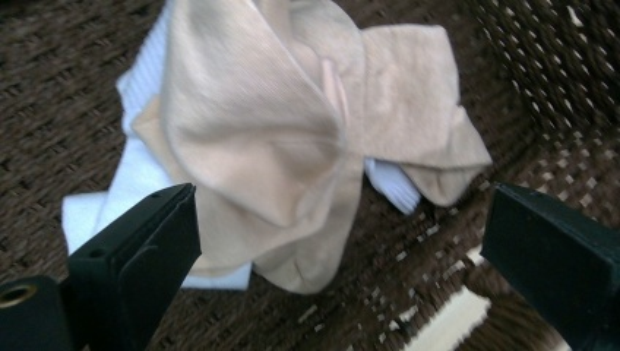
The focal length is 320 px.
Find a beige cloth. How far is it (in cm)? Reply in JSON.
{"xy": [300, 94], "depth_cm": 11.5}
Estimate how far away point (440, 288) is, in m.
0.16
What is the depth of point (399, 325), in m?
0.16
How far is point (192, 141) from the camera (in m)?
0.13
